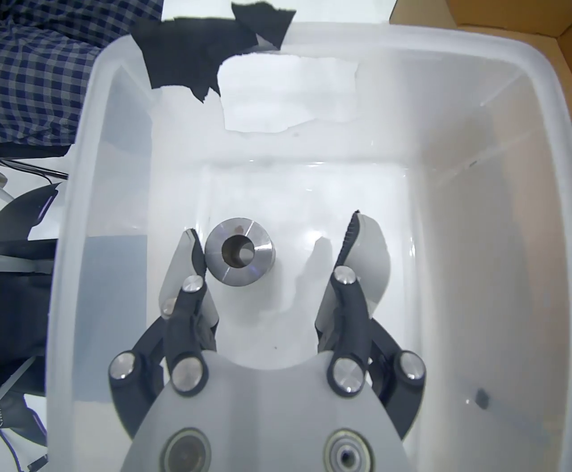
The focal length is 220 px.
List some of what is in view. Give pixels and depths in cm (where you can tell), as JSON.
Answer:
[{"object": "clear plastic bin", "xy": [72, 224]}, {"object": "steel bushing", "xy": [238, 256], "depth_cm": 12.3}]

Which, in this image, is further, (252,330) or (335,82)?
(252,330)

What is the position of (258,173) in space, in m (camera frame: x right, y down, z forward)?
(-0.016, -0.043, 0.173)

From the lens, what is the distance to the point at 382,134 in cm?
13.8

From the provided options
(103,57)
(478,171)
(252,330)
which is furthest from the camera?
(252,330)

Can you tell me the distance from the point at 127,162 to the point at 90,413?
0.11 metres

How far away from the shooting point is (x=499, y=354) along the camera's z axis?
95mm

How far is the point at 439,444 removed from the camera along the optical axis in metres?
0.13

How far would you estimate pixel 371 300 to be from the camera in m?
0.08

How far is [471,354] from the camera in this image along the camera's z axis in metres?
0.11

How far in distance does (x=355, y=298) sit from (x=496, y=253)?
0.09 m

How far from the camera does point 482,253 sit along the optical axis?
10.8 centimetres

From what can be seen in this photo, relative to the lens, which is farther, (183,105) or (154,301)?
(154,301)

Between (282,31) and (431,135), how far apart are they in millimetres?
114

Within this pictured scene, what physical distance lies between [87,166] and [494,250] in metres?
0.19

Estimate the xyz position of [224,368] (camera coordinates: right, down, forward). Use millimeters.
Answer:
(-15, 40, 58)

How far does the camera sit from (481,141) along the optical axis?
10.3 cm

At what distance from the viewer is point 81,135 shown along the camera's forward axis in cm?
7.9
